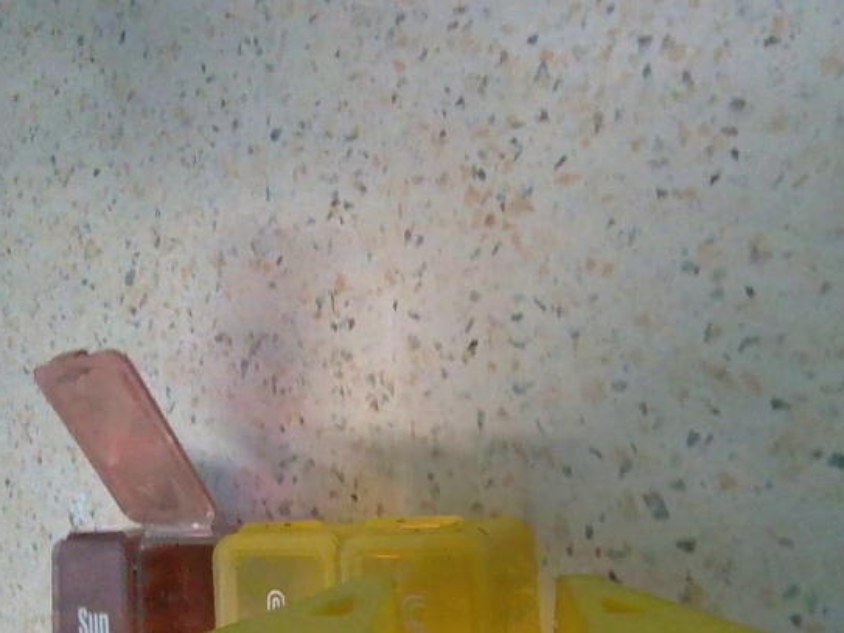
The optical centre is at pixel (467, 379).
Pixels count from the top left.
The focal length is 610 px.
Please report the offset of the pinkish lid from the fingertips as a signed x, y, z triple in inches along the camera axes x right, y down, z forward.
(-2.7, -1.3, 0.7)

